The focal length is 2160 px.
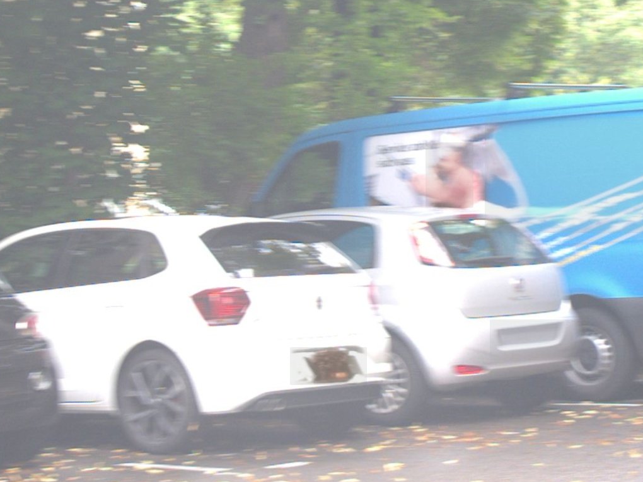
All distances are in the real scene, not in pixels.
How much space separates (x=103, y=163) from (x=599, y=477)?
277 inches

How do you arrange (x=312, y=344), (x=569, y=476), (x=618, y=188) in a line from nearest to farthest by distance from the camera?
1. (x=569, y=476)
2. (x=312, y=344)
3. (x=618, y=188)

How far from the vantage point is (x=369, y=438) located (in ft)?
45.7

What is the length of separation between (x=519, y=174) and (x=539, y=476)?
4.99m

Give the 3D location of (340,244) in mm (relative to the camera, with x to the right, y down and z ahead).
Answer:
(120, 23, 13745)

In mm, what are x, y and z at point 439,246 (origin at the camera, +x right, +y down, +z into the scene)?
(789, 32, 14499)

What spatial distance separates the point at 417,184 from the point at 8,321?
600 centimetres

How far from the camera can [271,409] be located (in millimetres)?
12673

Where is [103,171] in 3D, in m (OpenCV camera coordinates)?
(-1.80, -0.57, 17.74)

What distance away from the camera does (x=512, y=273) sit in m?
14.6

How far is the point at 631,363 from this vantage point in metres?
15.8

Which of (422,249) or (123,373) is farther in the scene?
(422,249)

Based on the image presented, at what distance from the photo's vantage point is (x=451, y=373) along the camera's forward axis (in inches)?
560

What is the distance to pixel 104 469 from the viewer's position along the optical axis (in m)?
12.8

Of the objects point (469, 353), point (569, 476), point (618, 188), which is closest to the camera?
point (569, 476)

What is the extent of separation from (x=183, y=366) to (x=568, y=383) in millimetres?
3577

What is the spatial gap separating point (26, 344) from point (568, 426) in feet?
13.7

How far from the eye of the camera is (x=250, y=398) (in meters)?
12.6

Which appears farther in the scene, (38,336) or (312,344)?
(312,344)

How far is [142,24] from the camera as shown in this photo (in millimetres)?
20067

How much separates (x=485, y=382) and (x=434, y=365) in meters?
0.34

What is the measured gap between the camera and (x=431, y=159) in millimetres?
17087

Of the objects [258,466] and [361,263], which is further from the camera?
[361,263]
